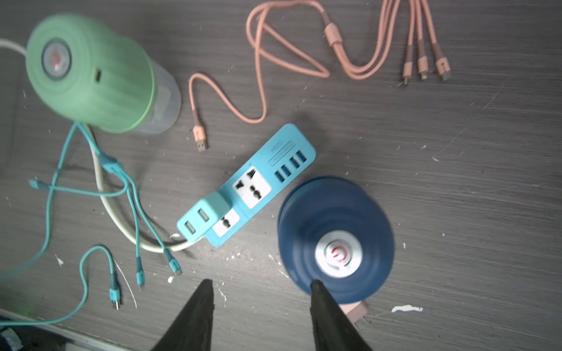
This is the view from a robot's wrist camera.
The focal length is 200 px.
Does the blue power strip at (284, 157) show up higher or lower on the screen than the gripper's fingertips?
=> Higher.
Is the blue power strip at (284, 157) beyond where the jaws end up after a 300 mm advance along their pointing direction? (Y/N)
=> N.
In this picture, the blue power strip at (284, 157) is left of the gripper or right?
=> Right.
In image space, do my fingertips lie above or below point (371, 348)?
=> Above.
